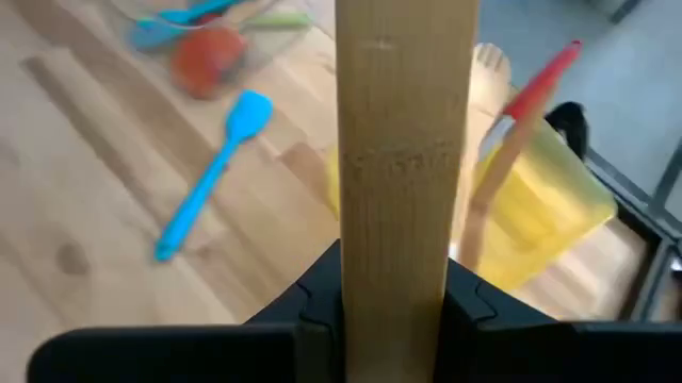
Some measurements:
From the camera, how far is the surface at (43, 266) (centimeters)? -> Roughly 27.8 cm.
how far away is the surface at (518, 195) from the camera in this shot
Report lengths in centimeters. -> Roughly 40.9 cm.
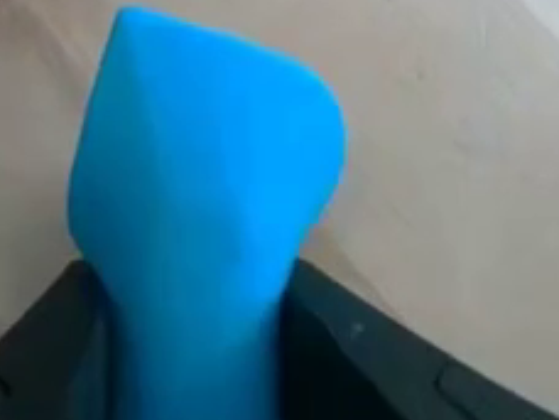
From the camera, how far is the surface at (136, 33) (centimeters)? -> Roughly 8.9 cm.
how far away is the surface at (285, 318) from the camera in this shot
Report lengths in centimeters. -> Roughly 9.3 cm.
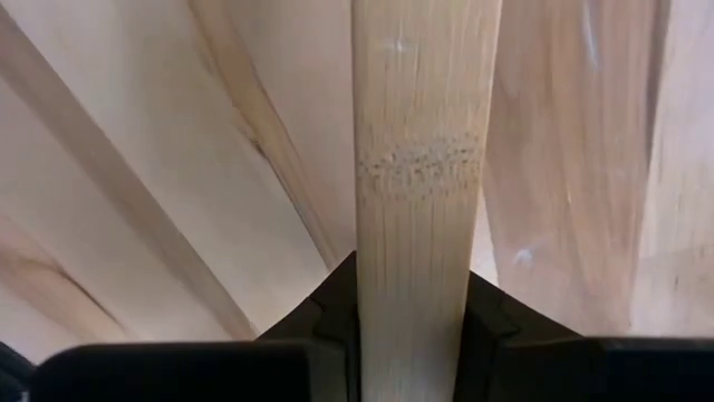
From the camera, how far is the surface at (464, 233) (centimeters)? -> Roughly 6.1 cm.
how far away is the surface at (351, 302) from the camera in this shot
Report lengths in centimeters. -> Roughly 7.1 cm.
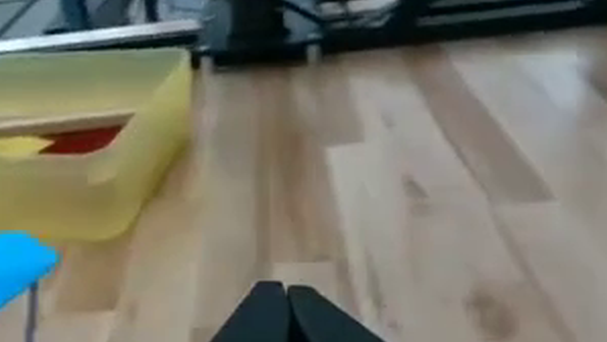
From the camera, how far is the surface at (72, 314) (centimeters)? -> Roughly 35.9 cm.
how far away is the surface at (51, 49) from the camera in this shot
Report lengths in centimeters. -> Roughly 73.6 cm.
